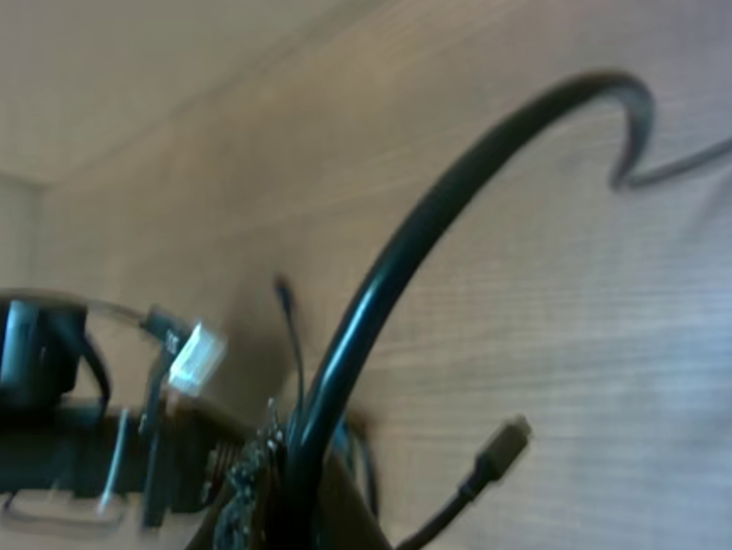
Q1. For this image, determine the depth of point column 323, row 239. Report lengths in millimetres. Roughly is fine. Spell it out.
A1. four hundred eleven millimetres

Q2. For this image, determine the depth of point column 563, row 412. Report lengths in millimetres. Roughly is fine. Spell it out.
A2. two hundred eighty-one millimetres

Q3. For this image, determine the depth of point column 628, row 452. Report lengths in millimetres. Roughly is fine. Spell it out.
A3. two hundred sixty-one millimetres

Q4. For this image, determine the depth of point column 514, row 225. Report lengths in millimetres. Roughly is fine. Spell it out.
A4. three hundred ten millimetres

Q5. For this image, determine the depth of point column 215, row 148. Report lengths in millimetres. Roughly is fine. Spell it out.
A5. five hundred thirty-four millimetres

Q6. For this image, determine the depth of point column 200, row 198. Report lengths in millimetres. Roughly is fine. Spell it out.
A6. five hundred forty-two millimetres

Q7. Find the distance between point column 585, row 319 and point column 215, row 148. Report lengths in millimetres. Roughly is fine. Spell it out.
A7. three hundred ninety millimetres

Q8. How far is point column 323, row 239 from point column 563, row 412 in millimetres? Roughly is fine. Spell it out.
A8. two hundred five millimetres

